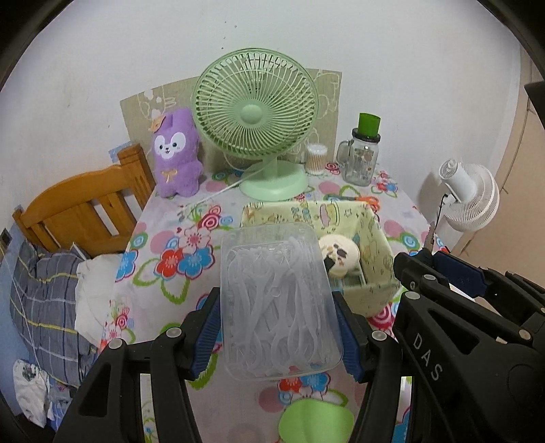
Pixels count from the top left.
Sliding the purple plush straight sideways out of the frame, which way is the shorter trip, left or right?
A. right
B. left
B.
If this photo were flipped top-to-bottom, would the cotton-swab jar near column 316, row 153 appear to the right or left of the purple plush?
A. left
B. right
B.
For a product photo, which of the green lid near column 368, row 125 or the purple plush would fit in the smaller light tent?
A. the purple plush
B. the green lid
B.
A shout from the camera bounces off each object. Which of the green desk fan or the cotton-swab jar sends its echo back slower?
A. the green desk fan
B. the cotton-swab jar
B.
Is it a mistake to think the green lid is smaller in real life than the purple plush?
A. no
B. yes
A.
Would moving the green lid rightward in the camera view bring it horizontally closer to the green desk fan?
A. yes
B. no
B.
